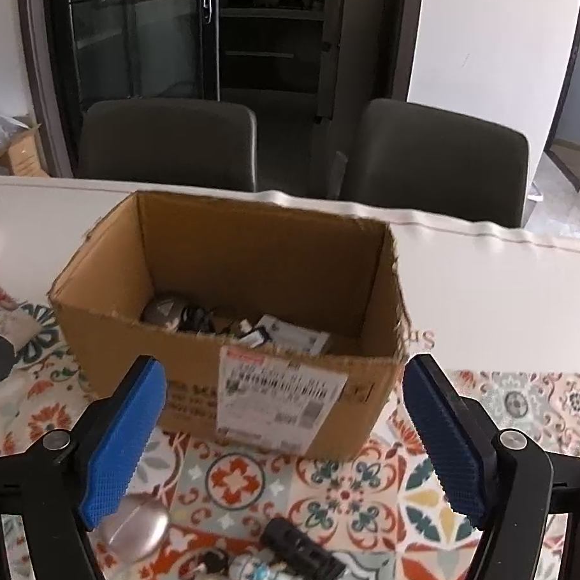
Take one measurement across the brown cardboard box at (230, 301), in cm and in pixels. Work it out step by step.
Actual span ≈ 20.2 cm
Edges: (209, 437), (246, 202)
Apparent span = √((246 - 209)² + (437 - 202)²) = 238 px
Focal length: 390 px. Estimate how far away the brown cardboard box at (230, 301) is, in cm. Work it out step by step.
Depth = focal length · actual span / apparent span = 390 · 20.2 / 238 = 33.1 cm
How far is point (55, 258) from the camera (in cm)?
49.5
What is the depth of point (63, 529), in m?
0.049
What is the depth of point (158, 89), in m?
1.480
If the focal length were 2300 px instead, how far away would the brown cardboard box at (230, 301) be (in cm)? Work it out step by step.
Depth = focal length · actual span / apparent span = 2300 · 20.2 / 238 = 195.2 cm
